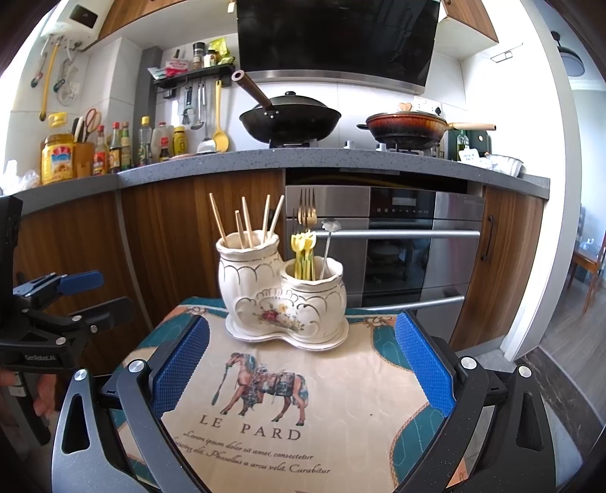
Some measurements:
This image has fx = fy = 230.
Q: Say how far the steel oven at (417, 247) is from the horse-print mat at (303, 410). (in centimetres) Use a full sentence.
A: The straight-line distance between the steel oven at (417, 247) and the horse-print mat at (303, 410) is 51.1cm.
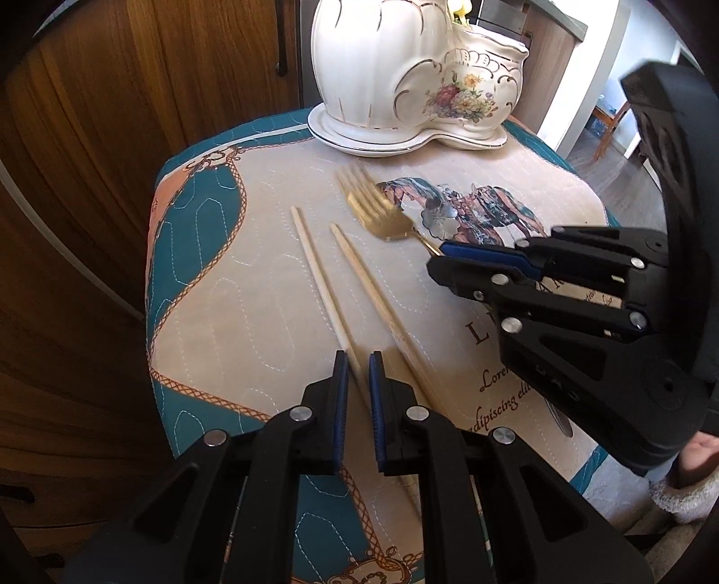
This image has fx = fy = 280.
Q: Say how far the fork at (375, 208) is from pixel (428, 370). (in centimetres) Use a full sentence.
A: The straight-line distance between the fork at (375, 208) and pixel (428, 370) is 10.4cm.
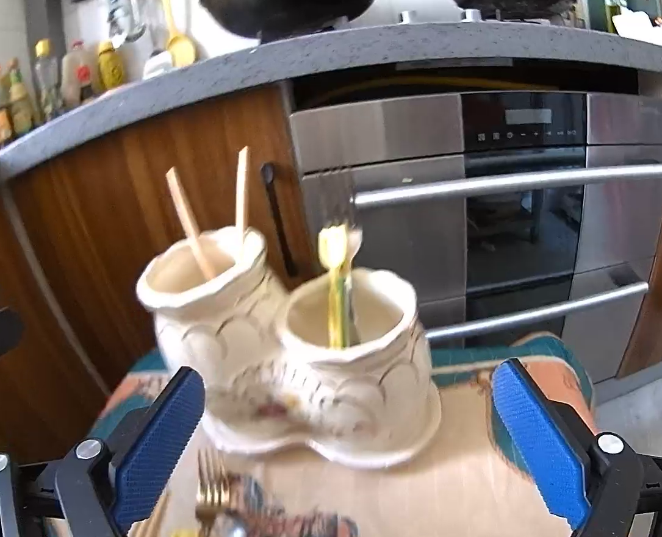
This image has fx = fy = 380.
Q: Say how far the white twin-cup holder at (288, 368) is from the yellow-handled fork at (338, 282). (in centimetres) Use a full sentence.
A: The straight-line distance between the white twin-cup holder at (288, 368) and the yellow-handled fork at (338, 282) is 6.2cm.
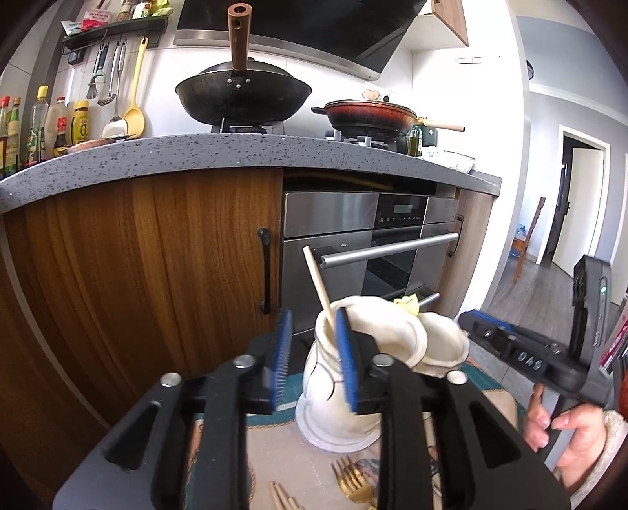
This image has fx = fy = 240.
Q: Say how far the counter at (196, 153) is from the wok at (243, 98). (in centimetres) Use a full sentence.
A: The straight-line distance between the counter at (196, 153) and the wok at (243, 98) is 28.0cm.
